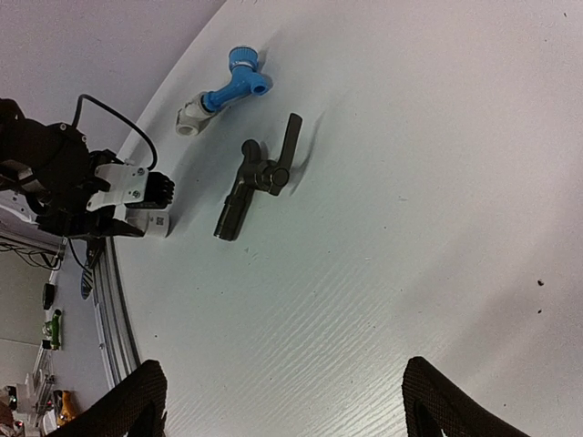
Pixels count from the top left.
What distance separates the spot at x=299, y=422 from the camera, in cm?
The distance from the camera to the spot at x=299, y=422 is 21.2 centimetres.
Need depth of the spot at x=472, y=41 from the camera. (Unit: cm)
The estimated depth of the spot at x=472, y=41 from the camera is 20.7 centimetres.
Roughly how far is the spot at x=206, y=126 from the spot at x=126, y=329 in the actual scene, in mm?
Between the spot at x=206, y=126 and the spot at x=126, y=329, the distance is 321 millimetres.
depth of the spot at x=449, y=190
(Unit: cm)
Seen from the camera, the spot at x=449, y=190 lies at a depth of 19.6 centimetres.
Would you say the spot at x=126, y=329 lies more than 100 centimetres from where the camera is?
No
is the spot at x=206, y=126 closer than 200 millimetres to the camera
No
